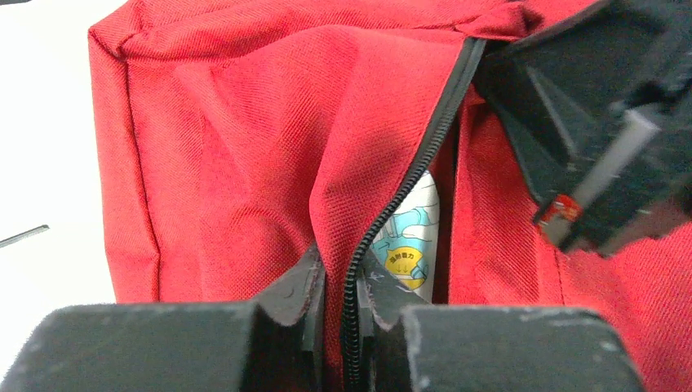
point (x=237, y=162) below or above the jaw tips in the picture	above
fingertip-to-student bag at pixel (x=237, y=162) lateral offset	left by 5 centimeters
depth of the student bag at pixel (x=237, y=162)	16 centimeters
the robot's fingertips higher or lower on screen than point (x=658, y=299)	higher
